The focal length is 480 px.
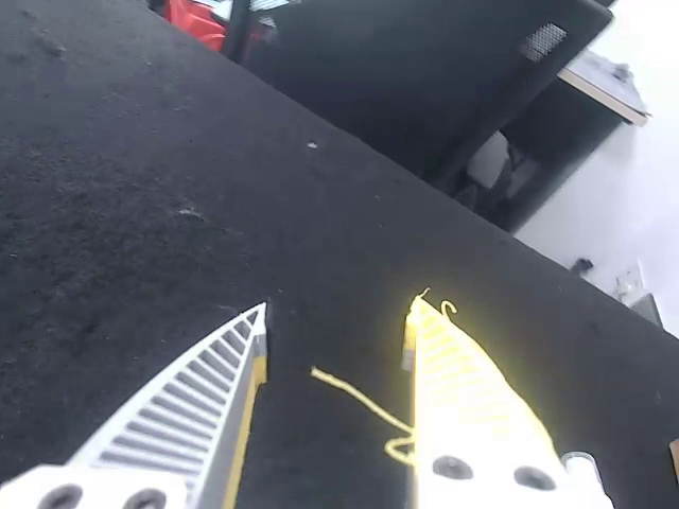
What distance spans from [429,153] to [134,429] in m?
0.72

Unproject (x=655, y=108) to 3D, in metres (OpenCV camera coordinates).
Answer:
(1.183, -0.498, 1.733)

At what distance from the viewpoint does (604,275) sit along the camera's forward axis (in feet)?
6.03

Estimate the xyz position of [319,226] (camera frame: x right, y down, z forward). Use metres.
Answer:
(-0.004, -0.016, 0.356)

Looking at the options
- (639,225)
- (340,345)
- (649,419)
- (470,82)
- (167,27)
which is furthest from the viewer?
(639,225)

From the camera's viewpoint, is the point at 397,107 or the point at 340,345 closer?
the point at 340,345

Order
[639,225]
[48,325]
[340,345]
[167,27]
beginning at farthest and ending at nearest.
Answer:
1. [639,225]
2. [167,27]
3. [340,345]
4. [48,325]

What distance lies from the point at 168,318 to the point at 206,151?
16.1cm

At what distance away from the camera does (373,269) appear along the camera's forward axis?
34.4cm

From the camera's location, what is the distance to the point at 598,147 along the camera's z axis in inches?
71.85

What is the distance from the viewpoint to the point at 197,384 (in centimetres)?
10.2

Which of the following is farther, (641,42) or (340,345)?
(641,42)

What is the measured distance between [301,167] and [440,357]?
31.3 centimetres

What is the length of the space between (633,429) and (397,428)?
19.5 cm

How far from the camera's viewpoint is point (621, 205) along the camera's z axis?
1776mm

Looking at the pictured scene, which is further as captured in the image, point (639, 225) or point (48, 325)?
point (639, 225)

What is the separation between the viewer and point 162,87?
0.41 m

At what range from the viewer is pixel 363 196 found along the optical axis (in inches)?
16.12

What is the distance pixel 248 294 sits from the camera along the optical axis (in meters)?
0.28

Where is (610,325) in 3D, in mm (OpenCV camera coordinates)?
(248, 67, 421)

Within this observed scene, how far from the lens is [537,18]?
55.6cm

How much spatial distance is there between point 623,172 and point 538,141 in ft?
1.05

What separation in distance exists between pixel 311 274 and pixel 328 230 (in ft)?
0.17
